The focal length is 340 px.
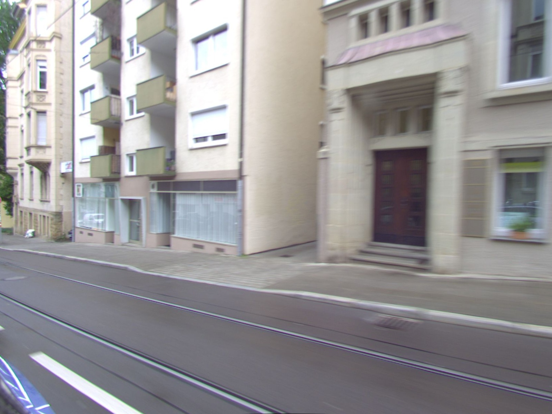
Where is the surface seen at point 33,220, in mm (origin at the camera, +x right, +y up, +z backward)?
(-18645, -1011, -27198)

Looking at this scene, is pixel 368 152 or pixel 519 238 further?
pixel 368 152

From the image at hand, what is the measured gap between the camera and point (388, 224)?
8.88m

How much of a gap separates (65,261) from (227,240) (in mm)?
5746

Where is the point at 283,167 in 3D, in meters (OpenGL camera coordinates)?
(0.26, 1.38, -12.41)

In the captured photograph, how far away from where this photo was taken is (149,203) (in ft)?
48.8

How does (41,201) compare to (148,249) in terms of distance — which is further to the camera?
(41,201)

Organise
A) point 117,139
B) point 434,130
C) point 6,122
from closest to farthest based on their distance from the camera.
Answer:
point 434,130 → point 117,139 → point 6,122

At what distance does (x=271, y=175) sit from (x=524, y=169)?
7303 mm

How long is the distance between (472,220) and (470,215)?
12 centimetres

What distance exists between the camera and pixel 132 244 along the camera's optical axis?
16.2 m

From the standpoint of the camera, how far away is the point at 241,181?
1102 cm

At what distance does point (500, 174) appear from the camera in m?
6.81

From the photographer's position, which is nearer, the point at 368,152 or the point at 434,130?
the point at 434,130

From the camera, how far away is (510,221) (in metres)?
6.78

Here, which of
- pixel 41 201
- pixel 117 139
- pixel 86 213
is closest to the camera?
pixel 117 139

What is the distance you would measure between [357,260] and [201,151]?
698cm

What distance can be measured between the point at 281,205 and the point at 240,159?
2.34 metres

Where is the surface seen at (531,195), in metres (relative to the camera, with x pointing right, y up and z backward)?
(5.15, 0.23, -6.78)

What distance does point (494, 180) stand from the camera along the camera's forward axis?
6603 millimetres

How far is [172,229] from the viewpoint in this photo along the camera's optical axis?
1532 centimetres

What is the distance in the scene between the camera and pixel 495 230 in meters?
6.62

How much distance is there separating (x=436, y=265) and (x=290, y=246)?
20.4ft
